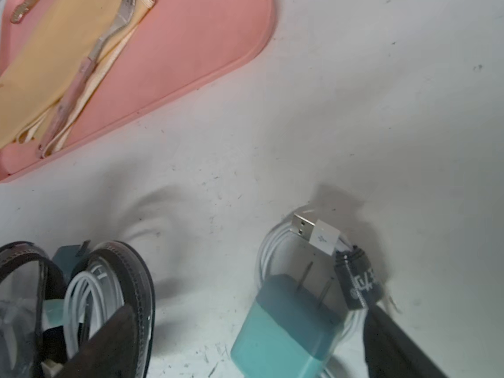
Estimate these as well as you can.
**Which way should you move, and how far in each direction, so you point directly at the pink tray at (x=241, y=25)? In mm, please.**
8 to the left; 66 up

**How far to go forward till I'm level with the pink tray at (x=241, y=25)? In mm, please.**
182

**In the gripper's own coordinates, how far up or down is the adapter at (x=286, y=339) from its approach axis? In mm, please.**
50 down

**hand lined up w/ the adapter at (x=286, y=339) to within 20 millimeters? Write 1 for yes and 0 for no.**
0

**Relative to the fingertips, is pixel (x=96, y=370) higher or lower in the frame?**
lower

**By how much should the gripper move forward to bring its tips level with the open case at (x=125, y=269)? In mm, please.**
61

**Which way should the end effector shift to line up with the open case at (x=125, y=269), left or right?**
left

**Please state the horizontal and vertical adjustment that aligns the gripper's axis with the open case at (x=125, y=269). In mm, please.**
72 to the left; 45 down

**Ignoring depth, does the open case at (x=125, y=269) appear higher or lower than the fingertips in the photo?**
higher

